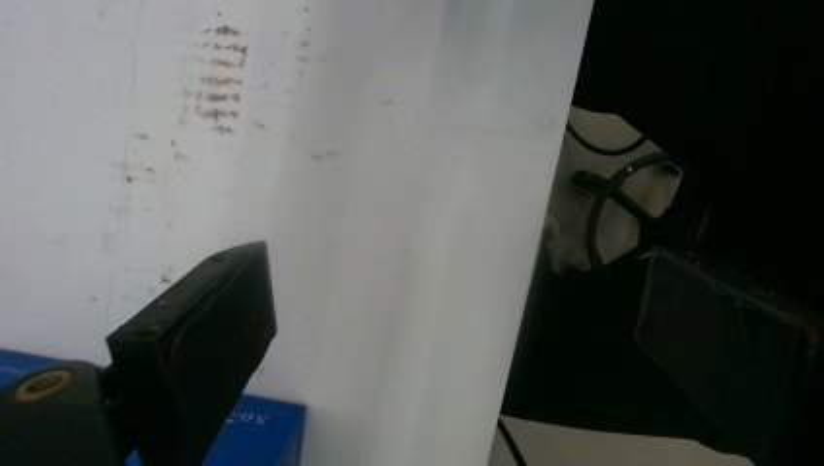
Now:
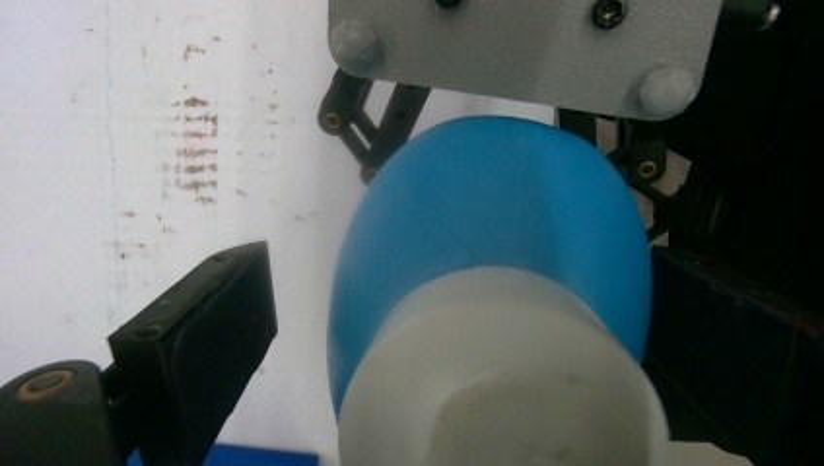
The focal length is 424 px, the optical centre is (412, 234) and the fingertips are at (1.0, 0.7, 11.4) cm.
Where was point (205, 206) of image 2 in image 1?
[222, 136]
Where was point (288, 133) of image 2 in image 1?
[316, 71]
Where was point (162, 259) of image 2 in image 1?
[170, 186]
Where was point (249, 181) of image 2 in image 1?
[271, 115]
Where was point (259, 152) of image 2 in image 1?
[285, 87]
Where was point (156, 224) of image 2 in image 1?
[169, 149]
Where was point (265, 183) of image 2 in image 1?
[287, 119]
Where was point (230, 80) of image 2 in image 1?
[264, 13]
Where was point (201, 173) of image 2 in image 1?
[222, 102]
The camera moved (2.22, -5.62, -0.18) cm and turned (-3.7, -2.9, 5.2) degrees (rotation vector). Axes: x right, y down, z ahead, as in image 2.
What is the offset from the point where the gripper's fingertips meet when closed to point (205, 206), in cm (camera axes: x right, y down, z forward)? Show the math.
In image 1: (222, 136)
Lens distortion: small
Without the rotation = (222, 136) rotated by (3.7, 2.9, -5.2) degrees = (235, 126)
Disparity in y = 126 - 206 = -80 px
Pixels from centre = 126 - 234 = -108 px
Depth = (focal length · move down - pixels from centre · move ahead) / disparity = (424 · (-5.62) - (-108) · (-0.18)) / (-80) = (-2382.88 - 19.44) / (-80) = -2402.32 / (-80) = 30.0 cm
Right of the camera ≈ -14.8 cm
Down from the camera ≈ -2.0 cm
From the fingertips = (right, down, depth) - fingertips = (-14.8, -2.0, 30.0) - (1.0, 0.7, 11.4) = (-15.8, -2.7, 18.6) cm
Between the fingers? no
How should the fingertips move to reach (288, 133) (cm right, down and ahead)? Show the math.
In image 1: (316, 71)
Lens distortion: small
Without the rotation = (316, 71) rotated by (3.7, 2.9, -5.2) degrees = (320, 49)
Disparity in y = 49 - 133 = -84 px
Pixels from centre = 49 - 234 = -185 px
Depth = (focal length · move down - pixels from centre · move ahead) / disparity = (424 · (-5.62) - (-185) · (-0.18)) / (-84) = (-2382.88 - 33.3) / (-84) = -2416.18 / (-84) = 28.8 cm
Right of the camera = (x - centre x) · depth / focal length = (288 - 412) · 28.8 / 424 = -8.4 cm
Down from the camera = (y - centre y) · depth / focal length = (133 - 234) · 28.8 / 424 = -6.9 cm
From the fingertips = (right, down, depth) - fingertips = (-8.4, -6.9, 28.8) - (1.0, 0.7, 11.4) = (-9.4, -7.6, 17.4) cm
Between the fingers? no
